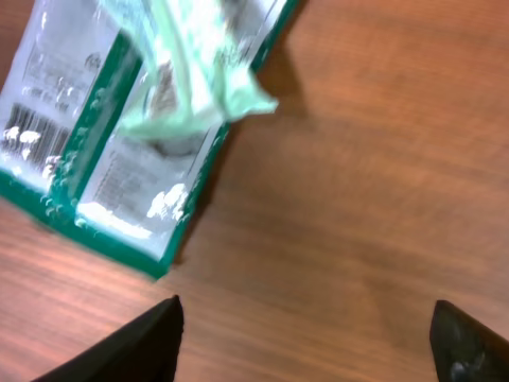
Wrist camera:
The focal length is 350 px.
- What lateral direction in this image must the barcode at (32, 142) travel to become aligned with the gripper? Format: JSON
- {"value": "right"}
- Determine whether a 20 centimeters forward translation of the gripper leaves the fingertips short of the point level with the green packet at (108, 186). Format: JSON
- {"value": false}
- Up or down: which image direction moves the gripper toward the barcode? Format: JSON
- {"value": "up"}
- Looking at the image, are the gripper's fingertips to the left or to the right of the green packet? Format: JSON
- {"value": "right"}
